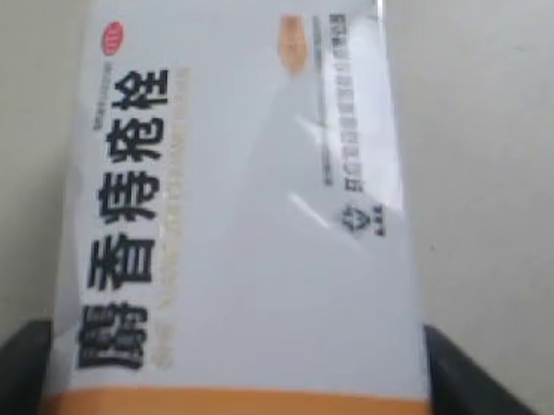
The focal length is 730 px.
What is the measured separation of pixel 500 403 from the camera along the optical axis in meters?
0.094

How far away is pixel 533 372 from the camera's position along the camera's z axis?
0.138 meters

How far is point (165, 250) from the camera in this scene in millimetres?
97

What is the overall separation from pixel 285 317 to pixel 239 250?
0.42 inches

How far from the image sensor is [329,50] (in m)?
0.112

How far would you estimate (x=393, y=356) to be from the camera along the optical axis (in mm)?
94

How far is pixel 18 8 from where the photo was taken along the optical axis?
0.633 feet

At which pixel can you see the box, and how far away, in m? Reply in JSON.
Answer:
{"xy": [233, 230], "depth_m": 0.098}

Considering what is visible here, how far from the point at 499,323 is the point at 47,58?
0.123m

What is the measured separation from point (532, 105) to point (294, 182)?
8.7 centimetres

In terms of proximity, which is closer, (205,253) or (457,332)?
(205,253)

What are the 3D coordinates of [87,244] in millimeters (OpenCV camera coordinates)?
(-25, 5, 97)

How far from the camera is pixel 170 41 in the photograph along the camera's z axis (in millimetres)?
111

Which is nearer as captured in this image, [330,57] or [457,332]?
[330,57]

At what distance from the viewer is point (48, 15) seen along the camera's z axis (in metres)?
0.191

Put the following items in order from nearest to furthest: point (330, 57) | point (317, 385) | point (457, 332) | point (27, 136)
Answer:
point (317, 385) → point (330, 57) → point (457, 332) → point (27, 136)

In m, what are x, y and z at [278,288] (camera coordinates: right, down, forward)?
(0.000, 0.010, 0.095)

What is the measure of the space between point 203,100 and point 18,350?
0.044 m
